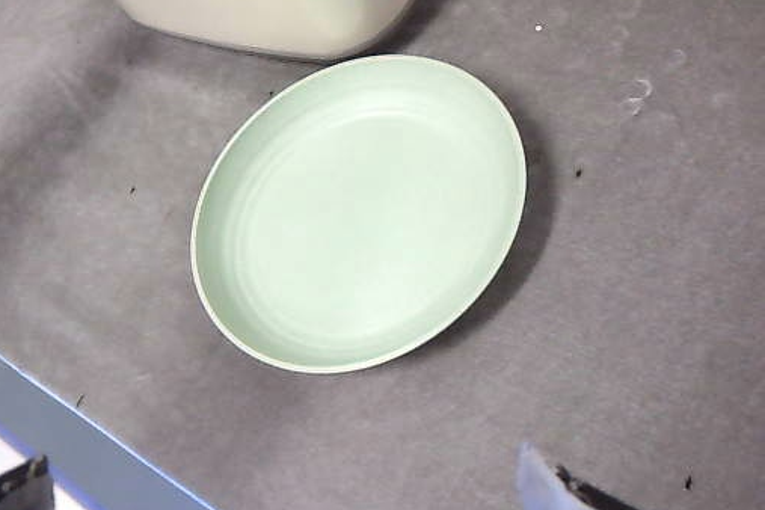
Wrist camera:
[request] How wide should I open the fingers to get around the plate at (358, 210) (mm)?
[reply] ~195 mm
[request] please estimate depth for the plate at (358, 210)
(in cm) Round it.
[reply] ~40 cm
